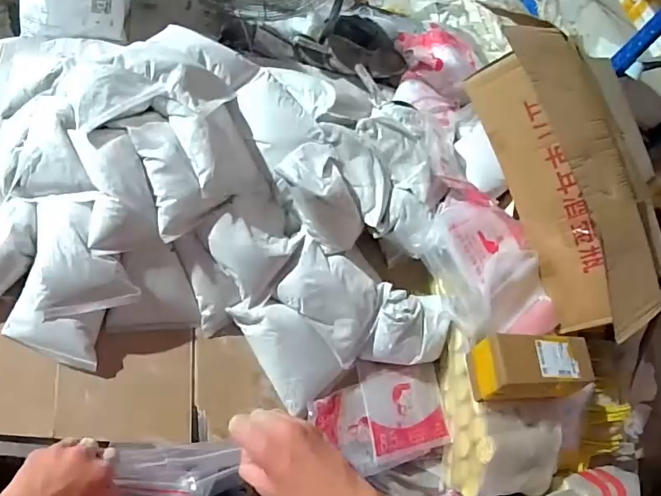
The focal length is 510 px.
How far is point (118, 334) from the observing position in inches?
30.50

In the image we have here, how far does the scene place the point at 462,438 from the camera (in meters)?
0.959

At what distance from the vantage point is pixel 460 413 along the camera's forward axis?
0.974m

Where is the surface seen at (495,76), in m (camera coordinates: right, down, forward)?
(0.394, -0.382, 1.055)

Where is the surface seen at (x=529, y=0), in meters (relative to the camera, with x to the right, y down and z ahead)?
(0.798, -0.896, 1.600)

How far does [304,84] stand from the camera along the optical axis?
3.426 feet

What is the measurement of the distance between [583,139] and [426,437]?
646 mm

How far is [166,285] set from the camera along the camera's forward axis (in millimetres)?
811

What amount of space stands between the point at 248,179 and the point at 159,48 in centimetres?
29.8

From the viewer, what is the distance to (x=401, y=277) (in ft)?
3.540

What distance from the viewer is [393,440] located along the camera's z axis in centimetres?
94.4

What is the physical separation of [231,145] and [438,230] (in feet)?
1.412

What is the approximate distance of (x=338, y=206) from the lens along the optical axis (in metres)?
0.923

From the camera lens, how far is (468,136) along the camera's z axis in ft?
4.357

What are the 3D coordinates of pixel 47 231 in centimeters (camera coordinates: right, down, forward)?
(-44.6, -3.6, 71.6)
